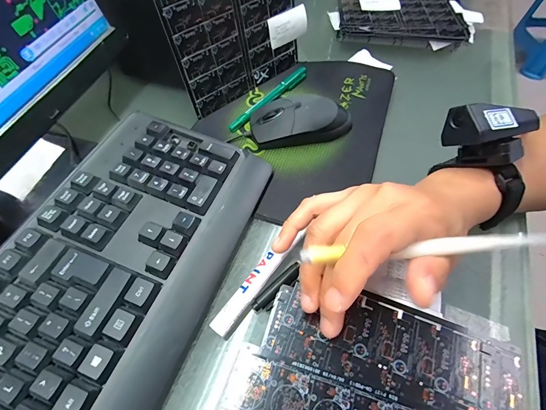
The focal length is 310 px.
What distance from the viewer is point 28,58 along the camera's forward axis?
25.0 centimetres

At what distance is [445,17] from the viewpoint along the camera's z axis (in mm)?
428

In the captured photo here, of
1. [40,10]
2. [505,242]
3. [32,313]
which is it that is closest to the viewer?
[505,242]

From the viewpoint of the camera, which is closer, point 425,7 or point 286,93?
point 286,93

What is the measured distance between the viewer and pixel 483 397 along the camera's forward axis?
179mm

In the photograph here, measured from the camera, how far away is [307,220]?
0.707 feet

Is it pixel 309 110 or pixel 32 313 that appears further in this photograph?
pixel 309 110

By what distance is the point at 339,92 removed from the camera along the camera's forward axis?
38.1 cm

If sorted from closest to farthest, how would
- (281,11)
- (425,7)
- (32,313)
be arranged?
1. (32,313)
2. (281,11)
3. (425,7)

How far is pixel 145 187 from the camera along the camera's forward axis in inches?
10.70

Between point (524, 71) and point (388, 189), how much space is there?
2.18 metres

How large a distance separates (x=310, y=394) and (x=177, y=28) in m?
0.32

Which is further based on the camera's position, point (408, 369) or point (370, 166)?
point (370, 166)

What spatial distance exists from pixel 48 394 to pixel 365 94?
398mm

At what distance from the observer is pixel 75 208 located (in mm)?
255

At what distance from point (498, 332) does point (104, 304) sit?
292mm

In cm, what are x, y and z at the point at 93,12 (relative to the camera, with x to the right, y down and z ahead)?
(-17.3, -18.5, 29.3)

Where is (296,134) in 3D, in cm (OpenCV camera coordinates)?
(2.5, -7.3, 31.6)

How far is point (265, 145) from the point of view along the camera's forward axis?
330 mm

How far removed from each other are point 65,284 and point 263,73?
310 mm

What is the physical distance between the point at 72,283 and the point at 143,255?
50 mm

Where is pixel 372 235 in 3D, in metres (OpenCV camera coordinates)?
(0.049, 0.015, 0.150)

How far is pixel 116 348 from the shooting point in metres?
0.21
